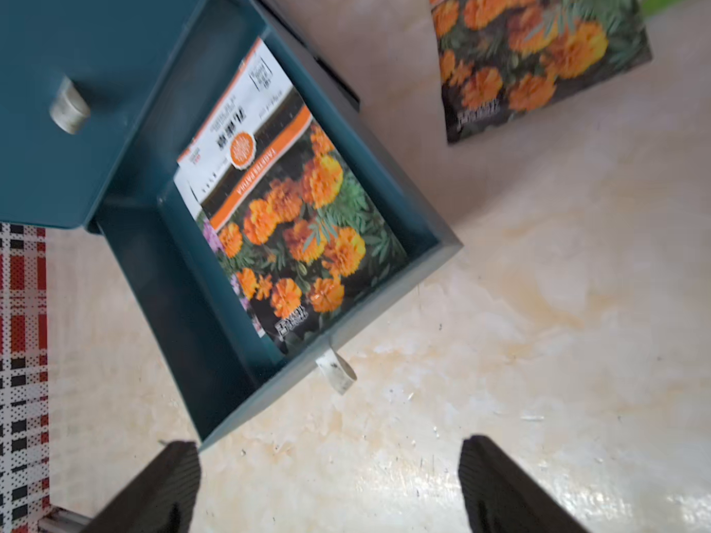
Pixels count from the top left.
Compute the depth of the spot at (617, 123) in camera coordinates. Use millimetres. A rough figure will do.
Answer: Somewhere near 214 mm.
distance from the spot at (330, 416) to the spot at (617, 123)? Use millimetres. A rough figure will do.
Answer: roughly 273 mm
What's the z-distance of the spot at (670, 444) from the camera? Use millimetres. A rough figure will do.
Answer: 196 mm from the camera.
depth from camera for the spot at (38, 488)
Use millimetres. A rough figure will do.
Answer: About 608 mm from the camera.
